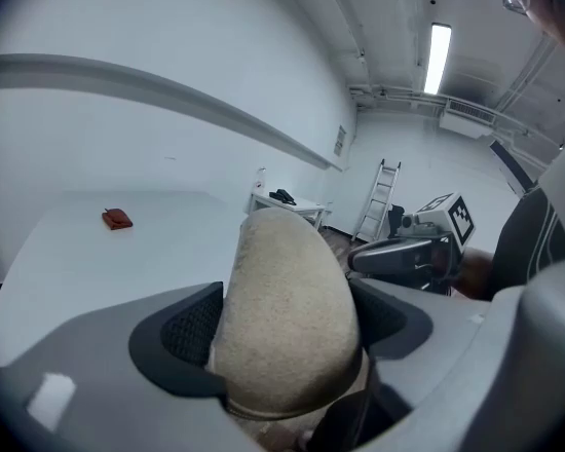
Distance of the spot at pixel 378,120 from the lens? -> 241.0 centimetres.
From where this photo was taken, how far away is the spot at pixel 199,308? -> 7.8 centimetres.
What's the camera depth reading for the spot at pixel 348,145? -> 269.7 centimetres.
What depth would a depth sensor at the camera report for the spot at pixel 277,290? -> 7.8 centimetres.
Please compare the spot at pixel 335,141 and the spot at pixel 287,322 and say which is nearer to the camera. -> The spot at pixel 287,322.
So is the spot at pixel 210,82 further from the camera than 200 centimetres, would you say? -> No.
